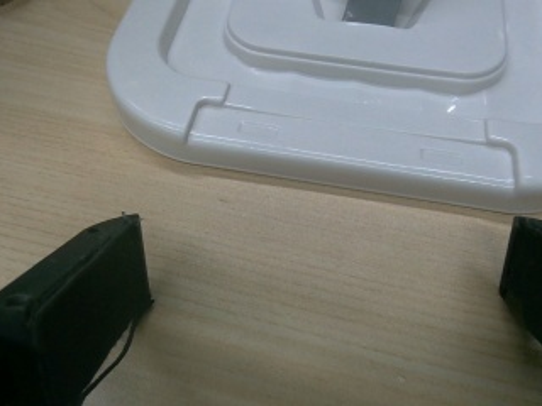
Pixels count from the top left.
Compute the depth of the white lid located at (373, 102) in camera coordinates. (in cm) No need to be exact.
12 cm.

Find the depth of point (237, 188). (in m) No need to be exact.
0.11 m.

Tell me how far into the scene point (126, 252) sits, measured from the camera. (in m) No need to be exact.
0.08 m.

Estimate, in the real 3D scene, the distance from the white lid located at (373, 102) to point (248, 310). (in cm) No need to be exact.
7 cm.

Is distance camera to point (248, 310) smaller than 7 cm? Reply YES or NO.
NO.

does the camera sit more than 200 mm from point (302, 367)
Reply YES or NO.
NO.

